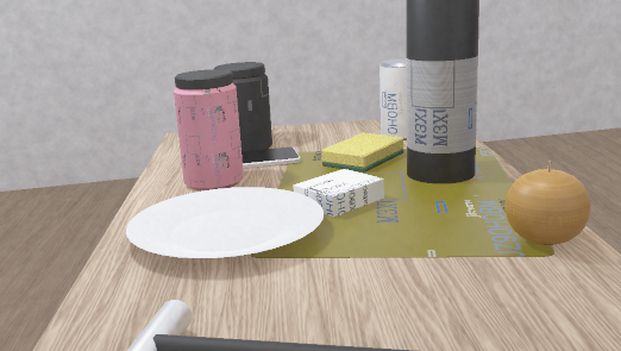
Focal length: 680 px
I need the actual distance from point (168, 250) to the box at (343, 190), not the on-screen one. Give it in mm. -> 218 millimeters
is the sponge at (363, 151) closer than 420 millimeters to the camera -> No
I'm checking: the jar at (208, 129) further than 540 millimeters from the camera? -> Yes
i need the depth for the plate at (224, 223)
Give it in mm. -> 761 millimeters
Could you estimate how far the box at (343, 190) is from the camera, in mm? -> 780 millimeters
